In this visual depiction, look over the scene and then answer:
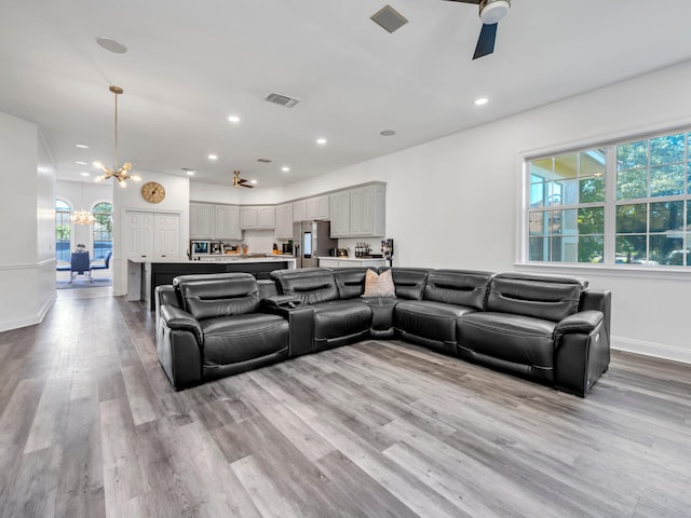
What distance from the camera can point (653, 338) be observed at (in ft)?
11.6

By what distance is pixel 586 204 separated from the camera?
4094 millimetres

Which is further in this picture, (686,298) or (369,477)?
(686,298)

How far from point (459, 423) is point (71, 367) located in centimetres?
364

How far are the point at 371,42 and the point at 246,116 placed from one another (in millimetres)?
2341

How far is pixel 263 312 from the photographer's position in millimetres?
3705

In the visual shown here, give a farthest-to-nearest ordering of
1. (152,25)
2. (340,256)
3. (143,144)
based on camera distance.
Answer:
1. (340,256)
2. (143,144)
3. (152,25)

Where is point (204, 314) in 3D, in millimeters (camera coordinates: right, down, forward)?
(-1462, 577, 3305)

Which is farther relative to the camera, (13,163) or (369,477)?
(13,163)

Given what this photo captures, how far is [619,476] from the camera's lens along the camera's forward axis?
1.70 metres

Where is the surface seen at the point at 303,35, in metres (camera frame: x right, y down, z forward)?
(-0.37, -2.00, 2.84)

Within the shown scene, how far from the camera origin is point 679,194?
346cm

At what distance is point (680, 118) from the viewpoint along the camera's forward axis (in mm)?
3336

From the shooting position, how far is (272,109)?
4.38m

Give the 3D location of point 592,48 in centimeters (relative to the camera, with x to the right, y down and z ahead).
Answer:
(235, -201, 304)

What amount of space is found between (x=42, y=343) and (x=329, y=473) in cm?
425

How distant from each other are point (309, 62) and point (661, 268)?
4382 mm

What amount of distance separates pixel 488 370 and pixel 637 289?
7.00ft

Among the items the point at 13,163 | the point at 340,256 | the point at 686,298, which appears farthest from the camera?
the point at 340,256

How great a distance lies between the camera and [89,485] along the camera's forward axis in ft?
5.30

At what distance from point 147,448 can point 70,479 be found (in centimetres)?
35

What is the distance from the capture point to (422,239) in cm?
585

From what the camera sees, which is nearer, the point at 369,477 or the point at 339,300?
the point at 369,477
